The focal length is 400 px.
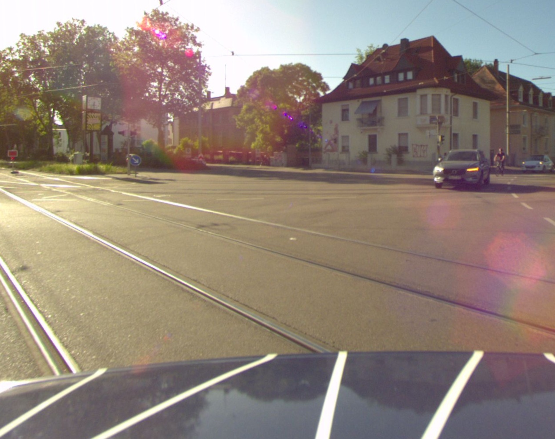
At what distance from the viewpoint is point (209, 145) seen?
67.2m

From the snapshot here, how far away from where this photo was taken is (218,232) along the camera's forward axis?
28.8ft

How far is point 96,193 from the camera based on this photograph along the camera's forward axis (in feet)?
57.8

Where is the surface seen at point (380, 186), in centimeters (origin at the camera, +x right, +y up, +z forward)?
(533, 164, 1986)

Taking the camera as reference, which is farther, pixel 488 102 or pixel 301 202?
pixel 488 102

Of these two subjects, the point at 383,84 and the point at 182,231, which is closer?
the point at 182,231

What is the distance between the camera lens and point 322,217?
395 inches

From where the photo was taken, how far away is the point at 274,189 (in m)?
17.6

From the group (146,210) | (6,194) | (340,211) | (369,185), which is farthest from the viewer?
(369,185)

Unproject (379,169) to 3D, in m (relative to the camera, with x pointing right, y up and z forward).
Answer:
(9.60, 4.53, 35.96)

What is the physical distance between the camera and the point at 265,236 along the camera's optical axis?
8.26m

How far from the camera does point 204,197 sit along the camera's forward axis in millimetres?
15250

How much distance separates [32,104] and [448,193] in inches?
3058

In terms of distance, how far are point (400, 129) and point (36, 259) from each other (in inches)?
1322

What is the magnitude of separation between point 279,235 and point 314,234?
708mm

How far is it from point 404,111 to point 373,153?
17.8 feet

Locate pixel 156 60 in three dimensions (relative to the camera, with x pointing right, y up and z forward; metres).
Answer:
(-11.89, 16.02, 40.88)

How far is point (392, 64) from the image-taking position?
39.2m

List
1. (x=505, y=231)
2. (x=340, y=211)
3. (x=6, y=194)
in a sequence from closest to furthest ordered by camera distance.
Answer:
(x=505, y=231) < (x=340, y=211) < (x=6, y=194)

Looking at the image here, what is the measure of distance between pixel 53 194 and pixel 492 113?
154 feet

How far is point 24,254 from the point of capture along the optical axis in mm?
7528

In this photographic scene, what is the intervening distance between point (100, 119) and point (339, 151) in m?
20.9
